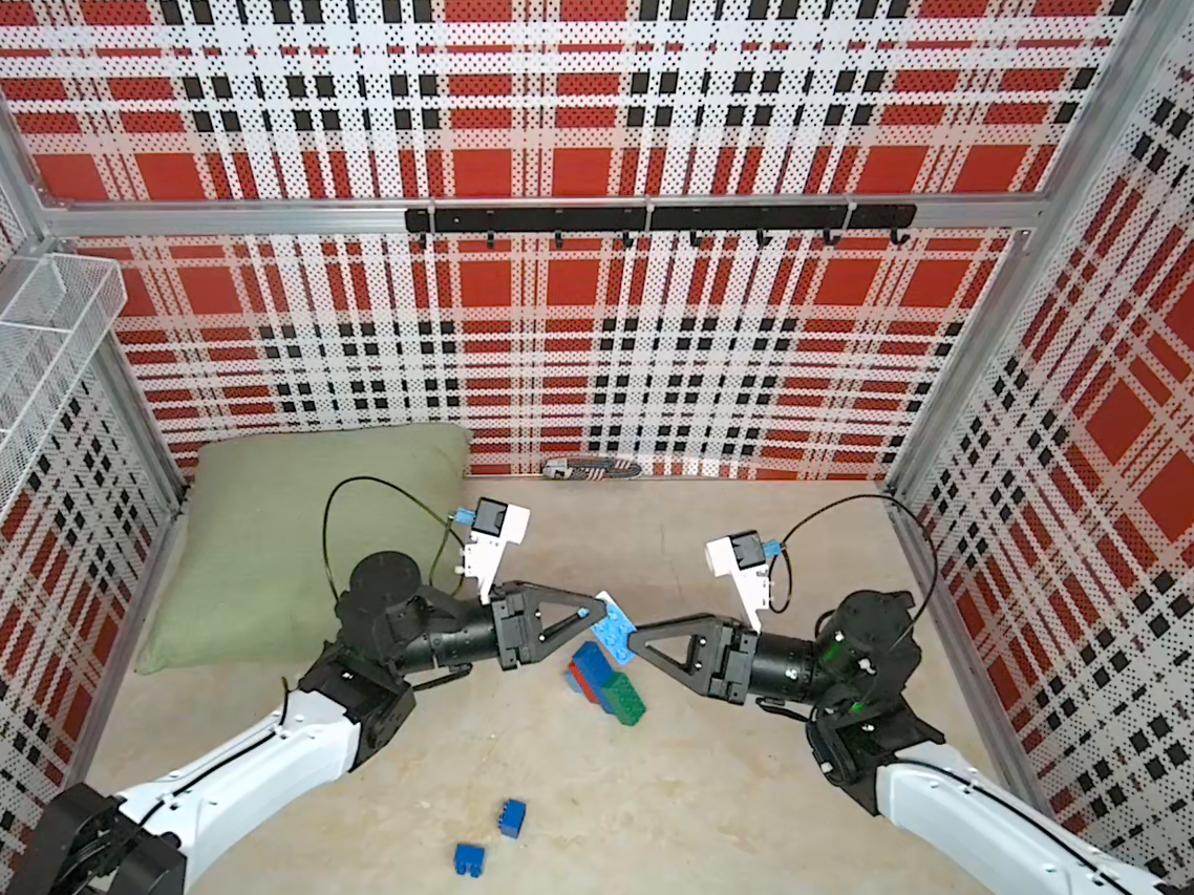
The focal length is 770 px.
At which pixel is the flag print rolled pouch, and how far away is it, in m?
(562, 466), 1.230 m
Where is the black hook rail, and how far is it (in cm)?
(421, 219), 89.6 cm
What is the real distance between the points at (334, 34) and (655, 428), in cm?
69.6
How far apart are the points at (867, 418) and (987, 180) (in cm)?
36.3
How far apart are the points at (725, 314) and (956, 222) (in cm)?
28.5
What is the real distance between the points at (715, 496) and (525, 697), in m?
0.482
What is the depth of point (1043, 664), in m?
0.960
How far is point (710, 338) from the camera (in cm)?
108.9
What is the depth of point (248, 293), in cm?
101.5
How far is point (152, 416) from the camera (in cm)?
116.1
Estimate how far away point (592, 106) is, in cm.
83.9
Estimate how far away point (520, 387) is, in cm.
115.8
